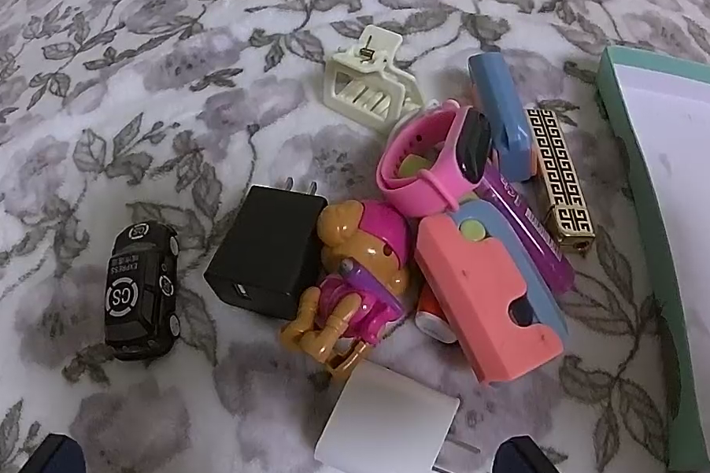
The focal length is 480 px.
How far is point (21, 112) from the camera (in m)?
0.338
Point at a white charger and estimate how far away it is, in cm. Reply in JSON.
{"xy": [386, 439], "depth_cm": 16.4}
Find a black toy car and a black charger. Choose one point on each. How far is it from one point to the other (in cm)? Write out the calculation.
Black toy car: at (141, 292), depth ≈ 20.9 cm
Black charger: at (264, 252), depth ≈ 20.2 cm
Gap across the image ≈ 5.8 cm
Depth gap = 20.9 - 20.2 = 0.7 cm
Straight-line distance = √(gap across the image² + depth gap²) = √(5.8² + 0.7²) = 5.8 cm
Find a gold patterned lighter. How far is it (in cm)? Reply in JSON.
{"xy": [560, 175], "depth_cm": 20.1}
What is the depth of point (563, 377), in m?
0.180
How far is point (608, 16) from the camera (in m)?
0.252
